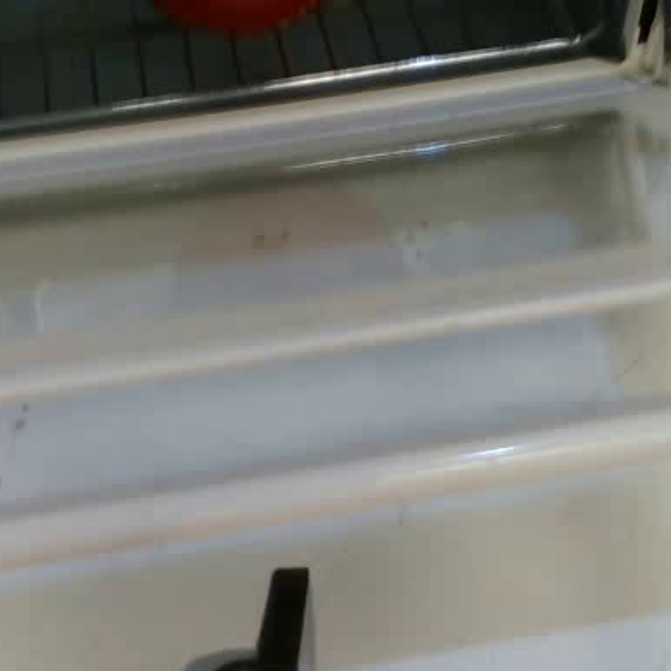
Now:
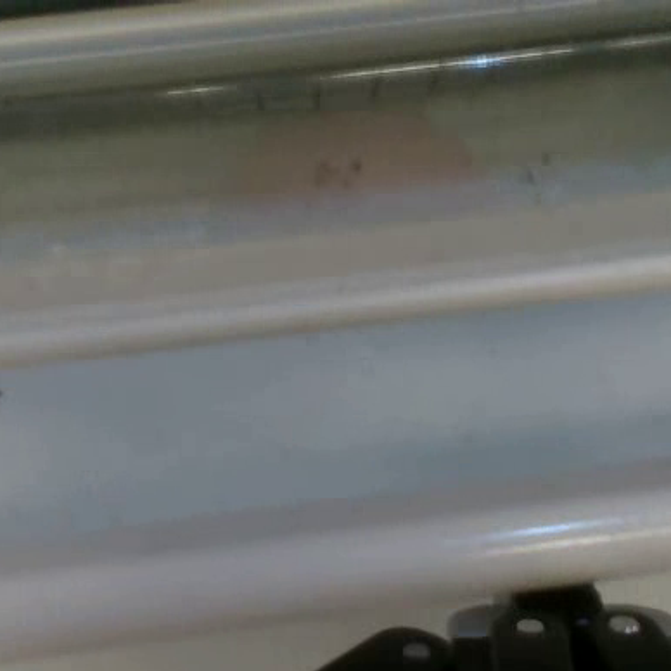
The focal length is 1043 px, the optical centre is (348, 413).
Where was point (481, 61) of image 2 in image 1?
[375, 156]
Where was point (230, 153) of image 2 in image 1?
[190, 225]
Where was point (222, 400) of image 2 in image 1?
[189, 407]
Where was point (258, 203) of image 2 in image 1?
[212, 262]
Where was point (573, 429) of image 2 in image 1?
[441, 418]
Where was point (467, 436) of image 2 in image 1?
[367, 426]
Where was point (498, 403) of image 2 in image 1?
[389, 402]
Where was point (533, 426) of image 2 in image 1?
[413, 417]
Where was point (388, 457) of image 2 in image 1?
[310, 442]
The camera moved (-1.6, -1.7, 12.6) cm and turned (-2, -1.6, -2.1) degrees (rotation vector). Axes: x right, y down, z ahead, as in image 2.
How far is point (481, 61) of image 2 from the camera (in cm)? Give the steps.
Same point in image 1: (375, 156)
Lens distortion: small
Without the rotation = (375, 156) rotated by (2, 1.6, 2.1) degrees = (415, 118)
Disparity in x = 415 − 481 = -66 px
Pixels from centre = 415 − 348 = 67 px
Depth = (focal length × move right − pixels from centre × move ahead) / disparity = (1043 × (-1.6) − 67 × 12.6) / (-66) = (-1668.8 − 844.2) / (-66) = -2513 / (-66) = 38.1 cm
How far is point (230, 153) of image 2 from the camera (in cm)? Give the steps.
Same point in image 1: (190, 225)
Lens distortion: small
Without the rotation = (190, 225) rotated by (2, 1.6, 2.1) degrees = (226, 183)
Disparity in y = 183 − 153 = 30 px
Pixels from centre = 183 − 413 = -230 px
Depth = (focal length × move down − pixels from centre × move ahead) / disparity = (1043 × (-1.7) − (-230) × 12.6) / 30 = (-1773.1 − (-2898)) / 30 = 1124.9 / 30 = 37.5 cm
